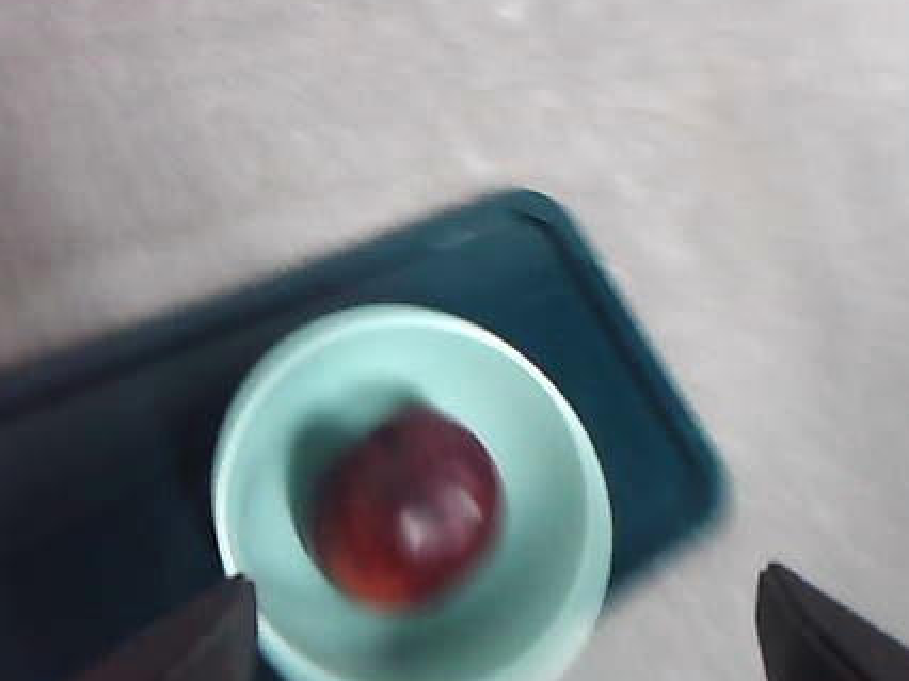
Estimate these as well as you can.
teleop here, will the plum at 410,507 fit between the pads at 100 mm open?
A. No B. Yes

B

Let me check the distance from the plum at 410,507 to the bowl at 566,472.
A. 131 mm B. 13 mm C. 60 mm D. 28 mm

C

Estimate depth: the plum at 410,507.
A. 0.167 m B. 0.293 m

B

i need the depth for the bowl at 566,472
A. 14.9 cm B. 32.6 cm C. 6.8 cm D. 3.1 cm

B

